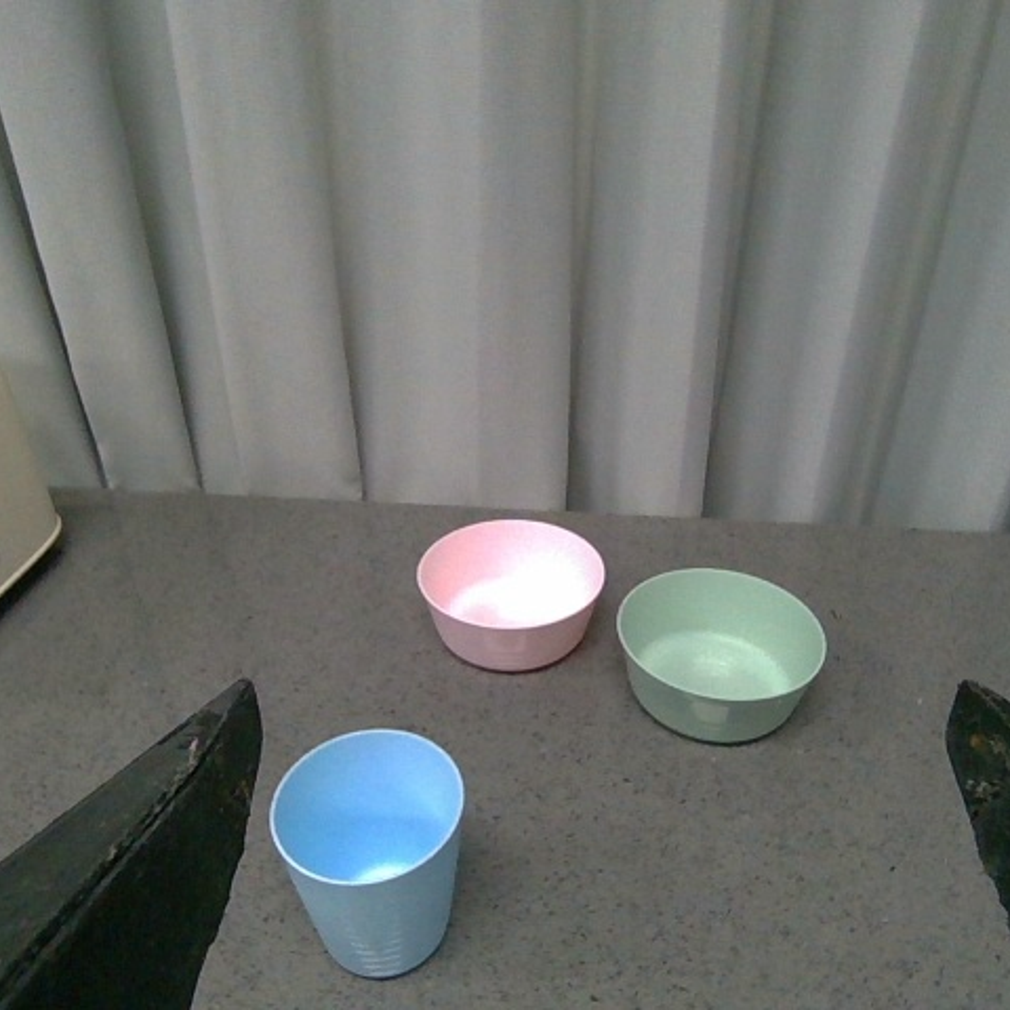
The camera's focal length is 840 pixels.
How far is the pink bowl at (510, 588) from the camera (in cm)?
54.2
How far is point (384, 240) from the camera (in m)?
0.59
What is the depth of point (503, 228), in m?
0.56
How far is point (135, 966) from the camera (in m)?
0.07
